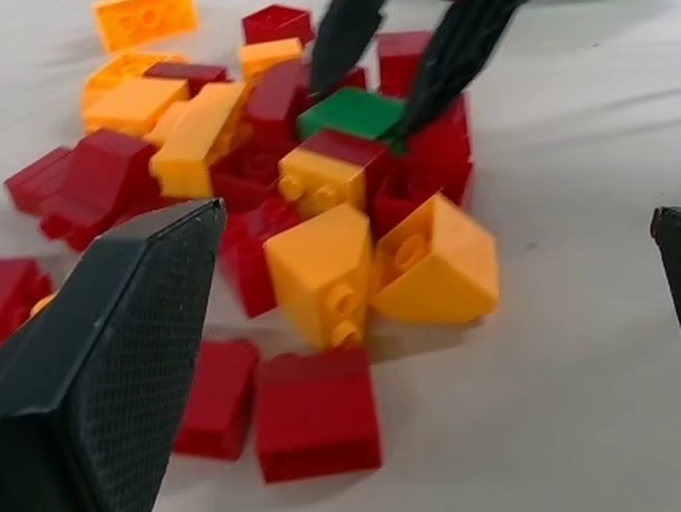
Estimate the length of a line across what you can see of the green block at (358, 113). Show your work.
Physical size ≈ 3.8 cm
Edges: (304, 112), (401, 114)
Size in pixels = √((401 − 304)² + (114 − 112)²) = 97 px
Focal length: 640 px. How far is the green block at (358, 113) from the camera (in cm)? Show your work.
Depth = focal length × physical size / size in pixels = 640 × 3.8 / 97 = 25.1 cm
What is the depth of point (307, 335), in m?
0.192
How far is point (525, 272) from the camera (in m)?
0.216
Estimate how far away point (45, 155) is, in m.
0.269
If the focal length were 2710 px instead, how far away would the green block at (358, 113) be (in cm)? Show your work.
Depth = focal length × physical size / size in pixels = 2710 × 3.8 / 97 = 106.2 cm
